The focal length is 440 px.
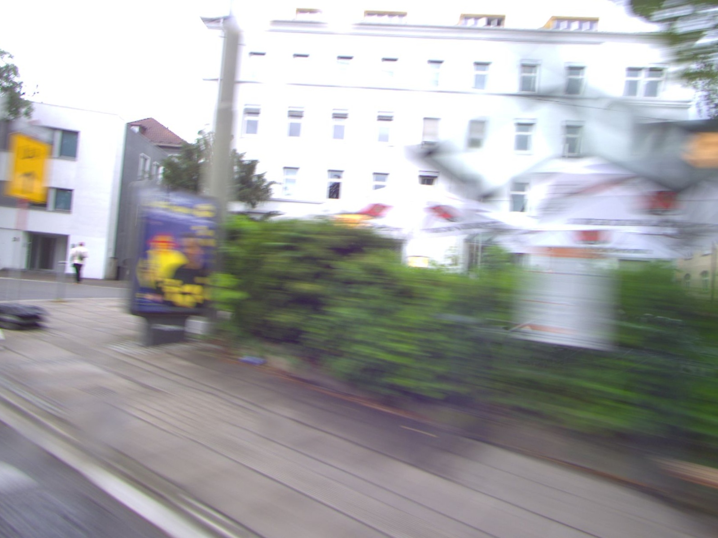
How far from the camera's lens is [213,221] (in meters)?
7.12

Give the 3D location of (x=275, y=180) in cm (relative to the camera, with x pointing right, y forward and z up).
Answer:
(-582, 3091, 586)

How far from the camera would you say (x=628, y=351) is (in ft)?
12.5

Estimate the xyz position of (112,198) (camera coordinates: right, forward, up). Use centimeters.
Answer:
(-1517, 2745, 416)

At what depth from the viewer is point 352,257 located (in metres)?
5.80

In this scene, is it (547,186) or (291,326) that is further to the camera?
(291,326)

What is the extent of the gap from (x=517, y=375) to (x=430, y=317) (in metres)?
1.04

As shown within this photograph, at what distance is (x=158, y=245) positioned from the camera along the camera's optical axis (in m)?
6.38

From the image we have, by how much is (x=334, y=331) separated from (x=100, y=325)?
5038mm

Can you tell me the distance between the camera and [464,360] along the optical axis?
14.9 feet

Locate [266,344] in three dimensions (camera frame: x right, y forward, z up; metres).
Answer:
(-1.32, 6.29, -1.04)

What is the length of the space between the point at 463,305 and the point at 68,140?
30.3 meters

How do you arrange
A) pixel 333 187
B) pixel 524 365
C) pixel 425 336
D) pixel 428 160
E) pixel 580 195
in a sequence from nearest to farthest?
pixel 428 160 → pixel 524 365 → pixel 425 336 → pixel 580 195 → pixel 333 187

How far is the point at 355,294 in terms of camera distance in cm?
527

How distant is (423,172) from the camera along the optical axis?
319 centimetres

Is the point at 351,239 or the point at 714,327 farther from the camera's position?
the point at 351,239

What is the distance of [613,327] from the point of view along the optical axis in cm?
397

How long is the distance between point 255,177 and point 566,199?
27.4 meters

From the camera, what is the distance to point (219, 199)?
7.36 m

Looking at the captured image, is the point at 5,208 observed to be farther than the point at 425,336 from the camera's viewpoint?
Yes

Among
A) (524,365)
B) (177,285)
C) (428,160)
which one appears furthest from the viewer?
(177,285)

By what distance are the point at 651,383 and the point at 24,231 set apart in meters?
31.9

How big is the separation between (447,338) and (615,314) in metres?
1.55
